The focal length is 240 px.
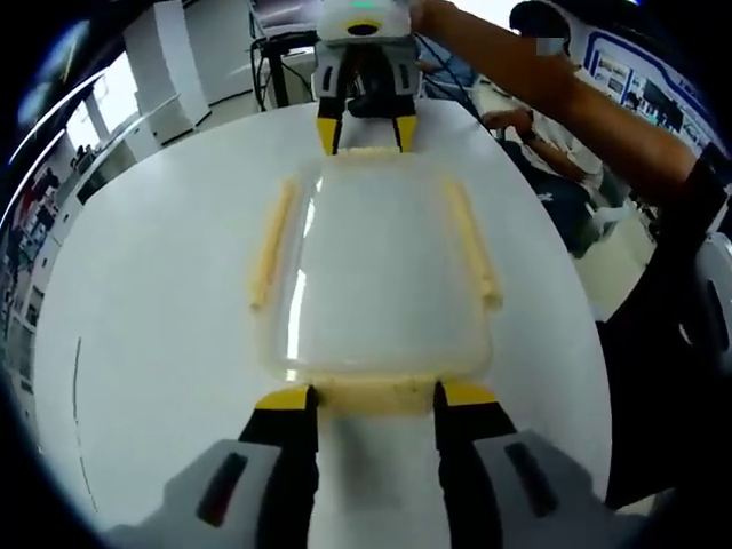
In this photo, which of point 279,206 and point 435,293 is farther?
point 279,206

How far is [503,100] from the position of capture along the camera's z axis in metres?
2.19

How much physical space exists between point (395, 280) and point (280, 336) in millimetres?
80

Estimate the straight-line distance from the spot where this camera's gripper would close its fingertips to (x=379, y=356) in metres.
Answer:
0.01

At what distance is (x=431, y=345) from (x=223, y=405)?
0.14 metres

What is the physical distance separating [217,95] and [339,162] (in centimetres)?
463.2

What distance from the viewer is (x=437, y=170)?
0.22 meters

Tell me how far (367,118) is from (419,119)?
0.07m

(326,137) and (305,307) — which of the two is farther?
(326,137)

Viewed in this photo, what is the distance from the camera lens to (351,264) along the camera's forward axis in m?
0.16

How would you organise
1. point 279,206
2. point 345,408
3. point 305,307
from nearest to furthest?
point 345,408
point 305,307
point 279,206

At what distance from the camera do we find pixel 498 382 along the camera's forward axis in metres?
0.12

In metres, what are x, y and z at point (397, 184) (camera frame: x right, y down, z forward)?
(0.023, -0.079, 0.206)

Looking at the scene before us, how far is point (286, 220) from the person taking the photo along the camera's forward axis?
186 millimetres

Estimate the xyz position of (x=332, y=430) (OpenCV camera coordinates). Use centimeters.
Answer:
(-2.2, 8.5, 11.0)

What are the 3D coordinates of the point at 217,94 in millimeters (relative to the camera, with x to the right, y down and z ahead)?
(-2653, -3074, 2632)

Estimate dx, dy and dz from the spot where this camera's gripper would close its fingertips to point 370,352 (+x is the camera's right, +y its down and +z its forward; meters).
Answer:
(0.001, -0.006, 0.007)

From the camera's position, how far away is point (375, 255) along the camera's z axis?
16.5 cm

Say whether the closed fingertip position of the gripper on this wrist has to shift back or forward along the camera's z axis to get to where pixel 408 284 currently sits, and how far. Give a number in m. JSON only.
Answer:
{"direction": "forward", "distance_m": 0.029}

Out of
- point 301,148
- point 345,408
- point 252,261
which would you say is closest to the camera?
point 345,408

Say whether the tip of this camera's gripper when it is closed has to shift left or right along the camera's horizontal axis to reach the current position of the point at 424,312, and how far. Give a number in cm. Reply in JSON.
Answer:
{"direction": "right", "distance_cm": 3.4}

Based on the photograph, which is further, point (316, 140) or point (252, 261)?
point (316, 140)

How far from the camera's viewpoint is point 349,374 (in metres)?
0.12

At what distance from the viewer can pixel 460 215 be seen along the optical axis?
184 mm

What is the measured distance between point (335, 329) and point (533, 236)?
181 mm

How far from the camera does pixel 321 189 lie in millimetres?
205

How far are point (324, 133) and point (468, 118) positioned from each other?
0.25 meters
